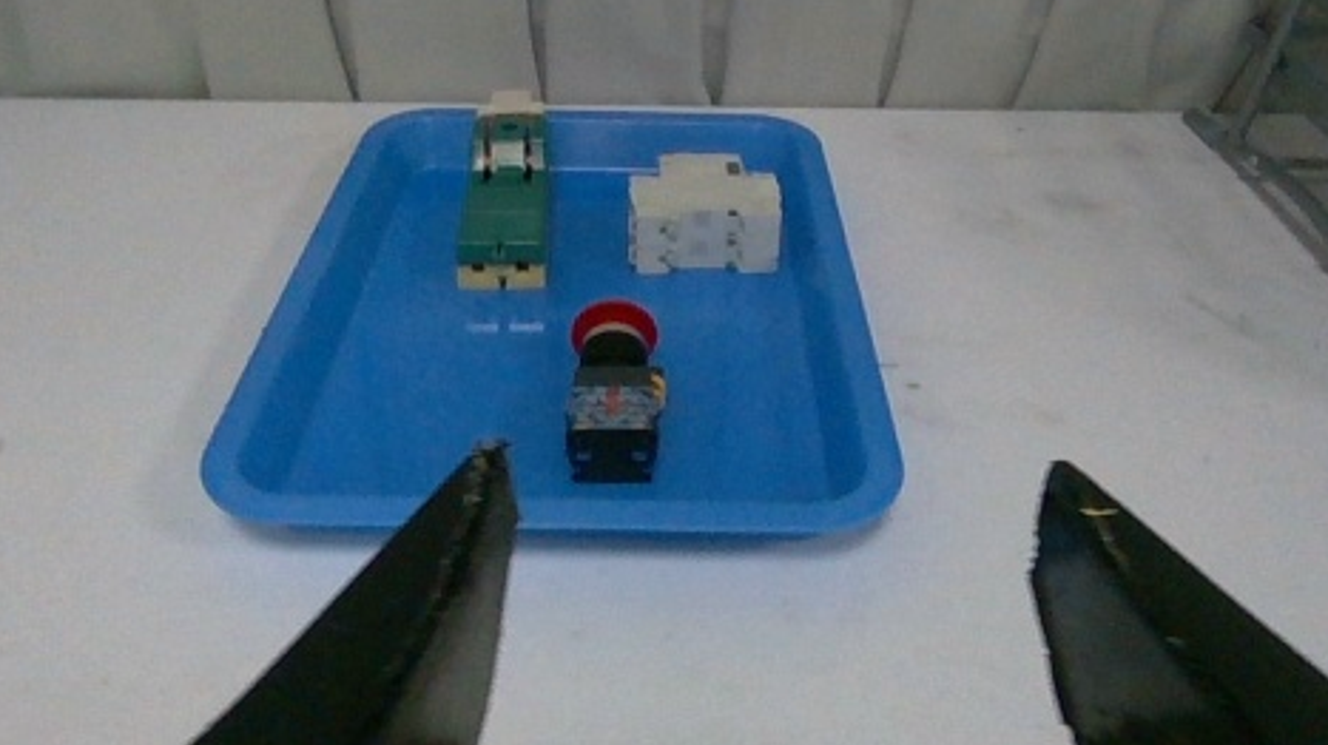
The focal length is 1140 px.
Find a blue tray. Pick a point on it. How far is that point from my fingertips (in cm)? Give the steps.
Where the fingertips would meet: at (752, 455), depth ≈ 10.2 cm
Blue tray: at (342, 456), depth ≈ 48.1 cm
Ahead = object depth - fingertip depth = 48.1 - 10.2 = 37.9 cm
Right of the fingertips ≈ -14.0 cm
Down from the fingertips ≈ 8.0 cm
Total distance = sqrt(ahead^2 + right^2 + down^2) = sqrt(37.9^2 + (-14.0)^2 + 8.0^2) = 41.2 cm
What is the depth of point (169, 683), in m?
0.38
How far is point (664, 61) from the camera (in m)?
0.74
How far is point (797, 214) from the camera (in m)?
0.62
